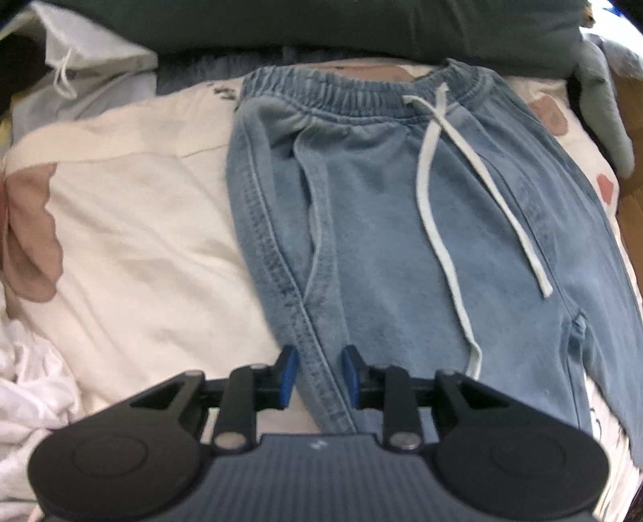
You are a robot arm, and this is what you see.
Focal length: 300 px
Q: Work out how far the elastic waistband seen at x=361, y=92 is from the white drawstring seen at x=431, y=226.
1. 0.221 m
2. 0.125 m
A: 2
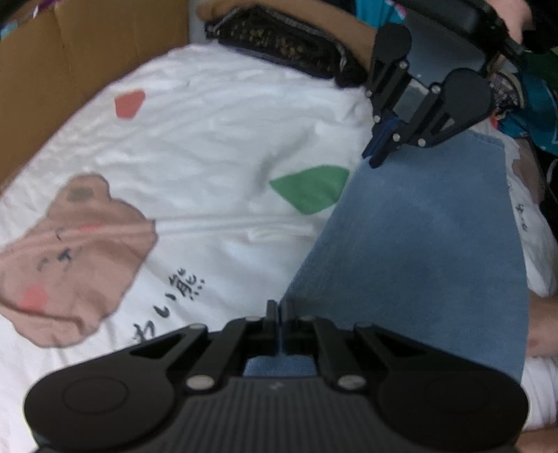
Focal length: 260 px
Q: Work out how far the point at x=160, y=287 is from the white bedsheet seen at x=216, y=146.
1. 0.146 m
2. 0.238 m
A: 1
